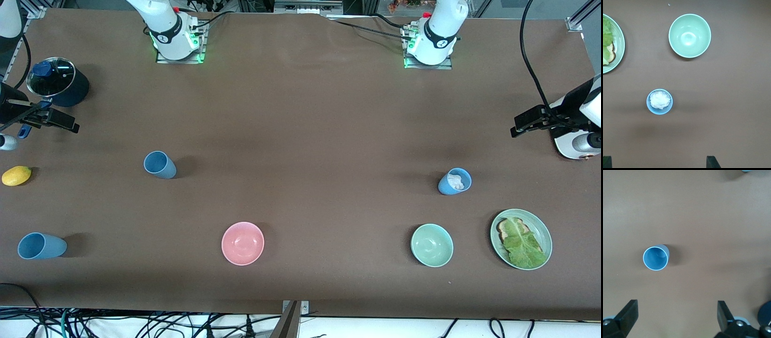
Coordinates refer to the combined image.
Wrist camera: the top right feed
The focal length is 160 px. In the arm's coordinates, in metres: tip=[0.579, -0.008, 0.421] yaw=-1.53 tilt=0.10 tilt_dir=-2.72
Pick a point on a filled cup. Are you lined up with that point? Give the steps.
Filled cup: pixel (659, 101)
Going straight down, the gripper lands at: (662, 98)
Offset right in the picture: about -0.009 m
Offset up in the picture: about -0.009 m
Picture right, in the arm's axes = (cos(yaw), sin(yaw)) = (cos(-1.53), sin(-1.53)) = (0.041, -0.999)
Picture up, in the arm's axes = (-sin(yaw), cos(yaw)) = (0.999, 0.041)
Move = offset right * picture right + offset up * picture up = -0.009 * (0.041, -0.999) + (-0.009) * (0.999, 0.041) = (-0.009, 0.009) m
New position = tip + move = (0.579, -0.008) + (-0.009, 0.009) = (0.570, 0.001) m
Distance to move = sqrt((-0.009)^2 + 0.009^2) = 0.013 m
Lined up (within 0.02 m)? 0.013 < 0.02, so yes
